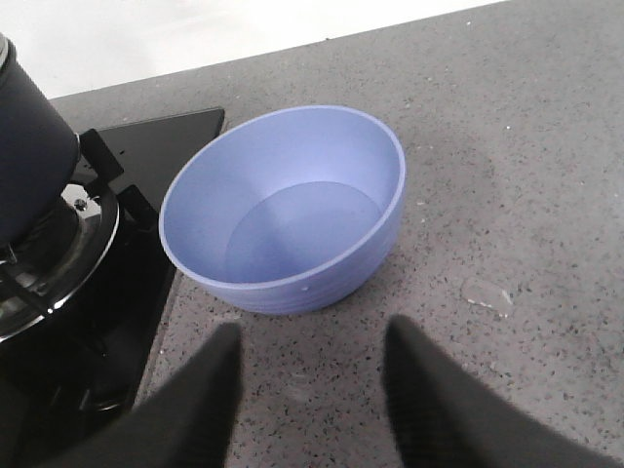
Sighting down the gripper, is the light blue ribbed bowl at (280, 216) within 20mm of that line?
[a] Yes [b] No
b

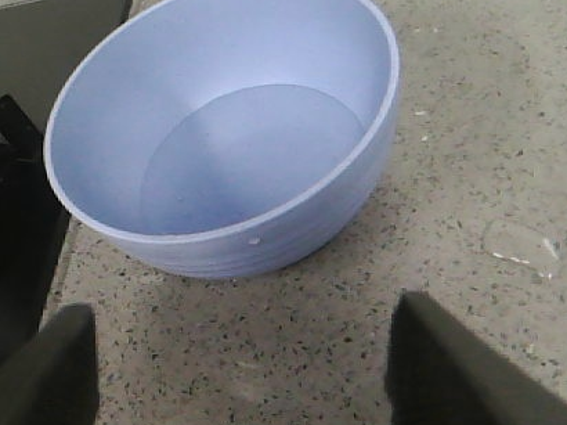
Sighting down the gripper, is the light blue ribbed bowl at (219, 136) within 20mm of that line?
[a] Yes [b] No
b

